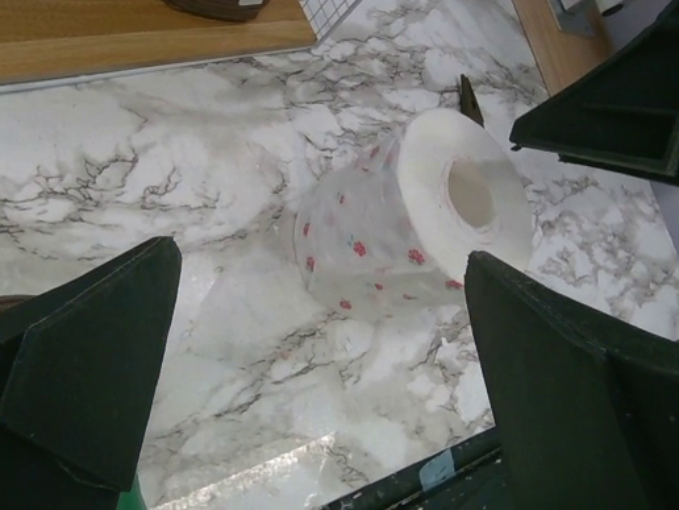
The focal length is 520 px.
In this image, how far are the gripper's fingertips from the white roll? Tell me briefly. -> Something like 0.131 meters.
